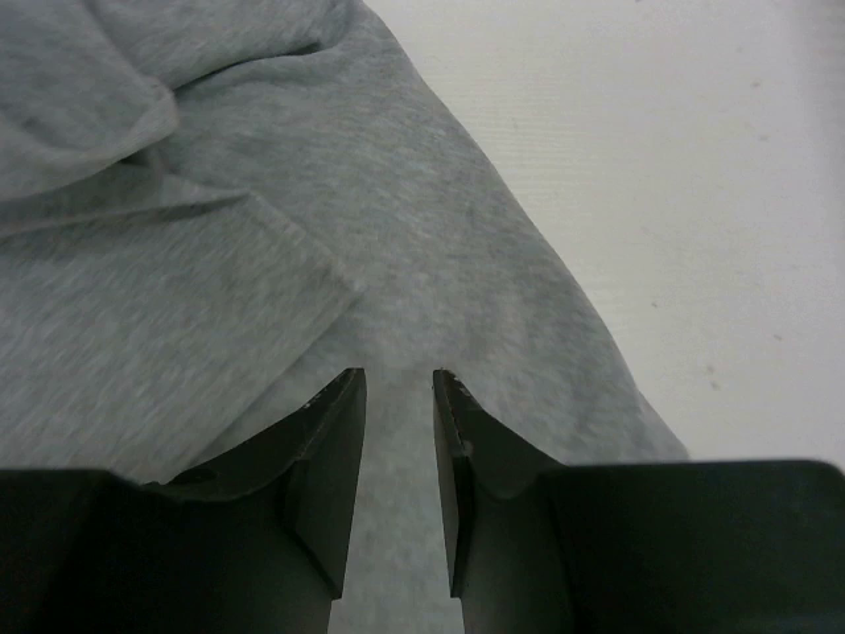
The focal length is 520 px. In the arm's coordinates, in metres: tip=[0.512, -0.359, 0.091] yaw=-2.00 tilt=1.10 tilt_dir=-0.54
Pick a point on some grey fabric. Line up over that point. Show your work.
Grey fabric: at (247, 210)
Where the gripper would land: (366, 398)
Gap right in the image ≈ -0.053 m
Gap up in the image ≈ 0.080 m
Image right, in the arm's axes = (cos(yaw), sin(yaw)) = (cos(-2.00), sin(-2.00)) = (-0.416, -0.909)
Image up, in the arm's axes = (-sin(yaw), cos(yaw)) = (0.909, -0.416)
Move = gap right × image right + gap up × image up = -0.053 × (-0.416, -0.909) + 0.080 × (0.909, -0.416) = (0.095, 0.015) m
Target = tip + move = (0.512, -0.359) + (0.095, 0.015) = (0.607, -0.344) m
Length of the move = √(0.095² + 0.015²) = 0.096 m
Lined up to begin with (within 0.02 m)? 0.096 ≥ 0.02, so no
